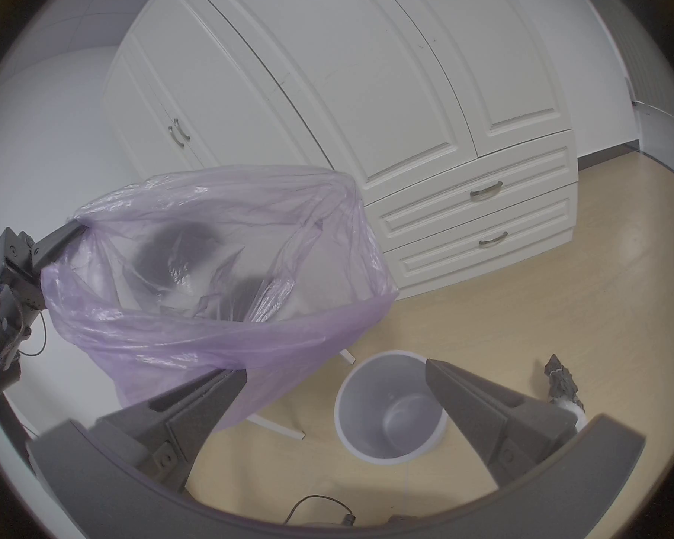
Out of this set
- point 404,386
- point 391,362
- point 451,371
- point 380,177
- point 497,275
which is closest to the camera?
point 451,371

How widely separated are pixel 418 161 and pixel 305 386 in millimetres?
895

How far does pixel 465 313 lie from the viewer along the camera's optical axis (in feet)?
1.979

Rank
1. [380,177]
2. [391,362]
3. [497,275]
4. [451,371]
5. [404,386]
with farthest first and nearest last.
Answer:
[497,275] > [380,177] > [404,386] > [391,362] > [451,371]

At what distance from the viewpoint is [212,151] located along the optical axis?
0.532 metres

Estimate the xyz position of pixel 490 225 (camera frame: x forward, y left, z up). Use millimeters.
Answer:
(535, -510, 144)

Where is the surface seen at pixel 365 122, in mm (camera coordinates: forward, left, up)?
(437, -78, 393)

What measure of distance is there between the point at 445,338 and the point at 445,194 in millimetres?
462

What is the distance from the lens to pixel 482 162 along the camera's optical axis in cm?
42.8

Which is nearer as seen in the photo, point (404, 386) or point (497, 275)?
point (404, 386)

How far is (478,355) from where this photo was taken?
0.474 m

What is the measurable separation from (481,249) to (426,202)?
0.930ft

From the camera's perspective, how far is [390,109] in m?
0.405

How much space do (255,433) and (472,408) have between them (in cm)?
92.6

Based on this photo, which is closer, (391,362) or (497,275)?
(391,362)

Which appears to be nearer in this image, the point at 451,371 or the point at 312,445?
the point at 451,371

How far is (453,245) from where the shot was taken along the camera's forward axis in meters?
0.610

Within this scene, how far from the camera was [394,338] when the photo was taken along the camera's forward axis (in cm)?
69.3

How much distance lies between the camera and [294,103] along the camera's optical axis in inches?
16.71

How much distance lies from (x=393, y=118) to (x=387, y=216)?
289 millimetres

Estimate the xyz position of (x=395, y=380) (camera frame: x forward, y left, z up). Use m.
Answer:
(0.448, -0.154, -0.288)

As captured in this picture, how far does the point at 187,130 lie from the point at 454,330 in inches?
46.31

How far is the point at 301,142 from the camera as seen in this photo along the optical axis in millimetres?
494
